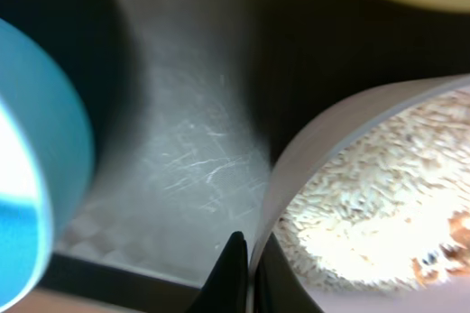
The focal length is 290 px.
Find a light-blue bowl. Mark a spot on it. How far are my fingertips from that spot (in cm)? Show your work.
Where the fingertips would meet: pixel (245, 256), depth: about 9.5 cm
Light-blue bowl: pixel (27, 155), depth: about 7.7 cm
Ahead = object depth - fingertip depth = 7.7 - 9.5 = -1.8 cm
Right of the fingertips: about -5.8 cm
Down from the fingertips: about -3.3 cm
Distance = sqrt(ahead^2 + right^2 + down^2) = sqrt((-1.8)^2 + (-5.8)^2 + (-3.3)^2) = 6.9 cm
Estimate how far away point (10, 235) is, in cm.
13.1
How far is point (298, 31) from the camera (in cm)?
10.7
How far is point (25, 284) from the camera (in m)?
0.099
